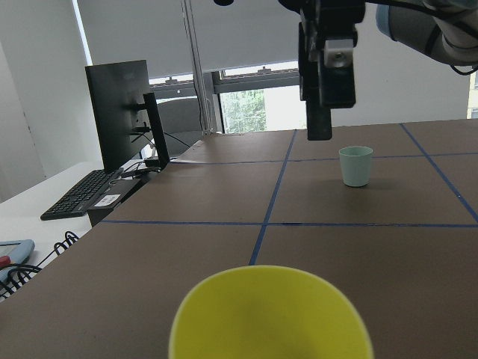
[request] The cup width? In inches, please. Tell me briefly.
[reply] Maybe 2.7 inches.
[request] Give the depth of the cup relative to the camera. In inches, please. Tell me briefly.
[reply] It's about 31.6 inches away.
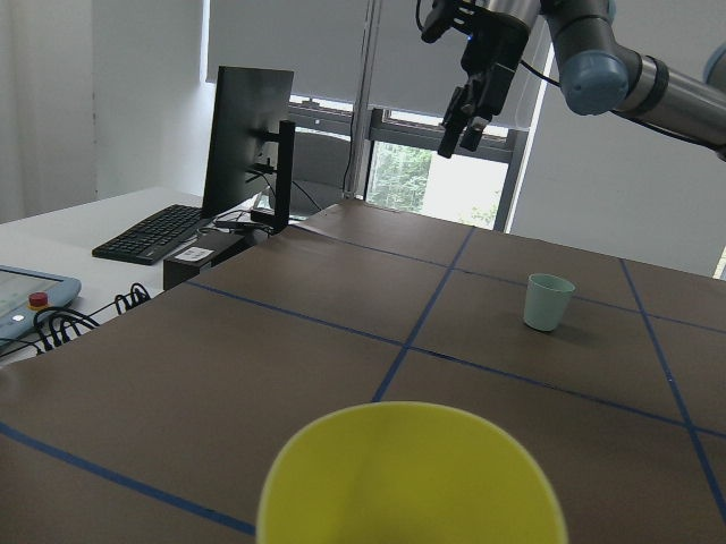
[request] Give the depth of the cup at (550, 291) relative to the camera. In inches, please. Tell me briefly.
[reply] It's about 34.7 inches away.
